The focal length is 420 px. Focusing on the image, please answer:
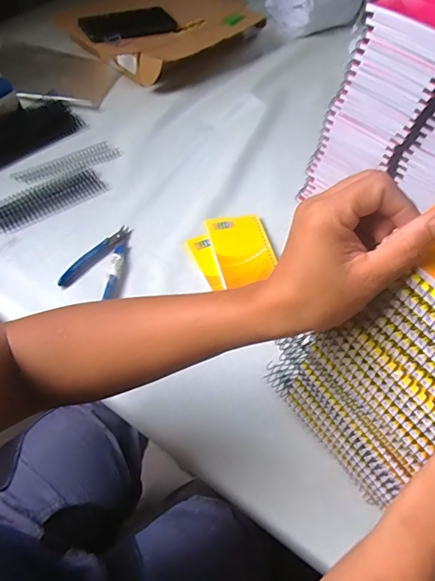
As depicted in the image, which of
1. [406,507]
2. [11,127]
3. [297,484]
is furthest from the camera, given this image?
[11,127]

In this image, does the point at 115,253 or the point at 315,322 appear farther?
the point at 115,253

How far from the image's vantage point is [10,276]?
0.518 metres

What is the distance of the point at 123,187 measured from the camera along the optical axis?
2.008ft

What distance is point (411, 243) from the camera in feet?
0.752

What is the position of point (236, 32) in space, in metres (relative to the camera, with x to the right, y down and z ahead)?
(0.039, -0.515, 0.798)

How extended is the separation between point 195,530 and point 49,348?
0.361 meters

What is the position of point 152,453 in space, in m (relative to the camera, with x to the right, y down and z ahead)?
(-0.170, 0.418, 1.104)

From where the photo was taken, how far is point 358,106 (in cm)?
47.1

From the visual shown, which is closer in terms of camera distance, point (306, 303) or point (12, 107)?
point (306, 303)

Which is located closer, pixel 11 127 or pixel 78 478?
pixel 78 478

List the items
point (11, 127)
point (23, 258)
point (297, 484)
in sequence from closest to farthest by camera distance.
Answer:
point (297, 484) < point (23, 258) < point (11, 127)

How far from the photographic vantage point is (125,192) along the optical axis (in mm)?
606

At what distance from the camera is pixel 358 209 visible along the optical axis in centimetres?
23.8

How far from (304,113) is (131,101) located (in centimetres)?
32.5

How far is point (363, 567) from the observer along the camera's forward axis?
0.249m

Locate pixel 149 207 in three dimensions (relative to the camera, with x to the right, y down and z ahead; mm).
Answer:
(-99, -121, 594)

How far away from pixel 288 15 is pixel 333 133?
54.2 centimetres

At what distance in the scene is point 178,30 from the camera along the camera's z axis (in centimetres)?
76.0

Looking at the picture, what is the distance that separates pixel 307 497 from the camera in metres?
0.419

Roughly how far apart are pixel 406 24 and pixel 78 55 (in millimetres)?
645

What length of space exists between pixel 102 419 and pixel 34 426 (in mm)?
89

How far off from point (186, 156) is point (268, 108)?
0.216 meters
